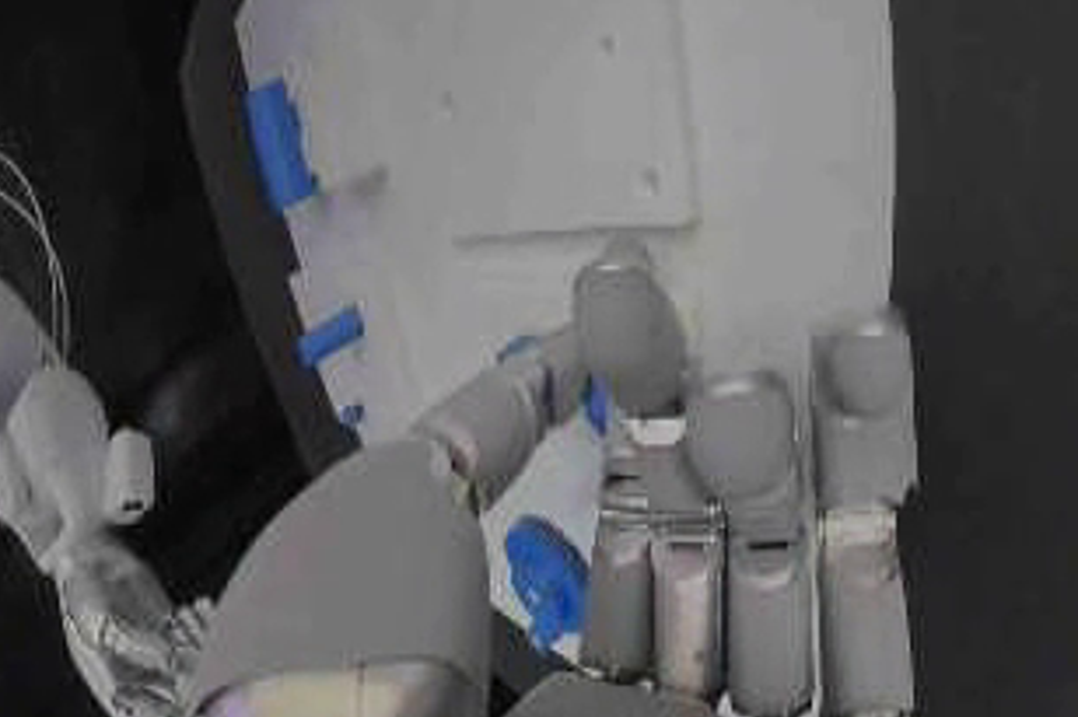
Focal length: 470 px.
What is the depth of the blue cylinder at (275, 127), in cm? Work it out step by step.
Actual size ≈ 6.2 cm
Opposite edges: (263, 83), (296, 204)
Apparent size = √((296 − 263)² + (204 − 83)²) = 125 px
Depth = focal length × actual size / apparent size = 470 × 6.2 / 125 = 23.3 cm
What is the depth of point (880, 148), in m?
0.087
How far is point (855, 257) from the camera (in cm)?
10.0
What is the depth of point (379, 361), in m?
0.283
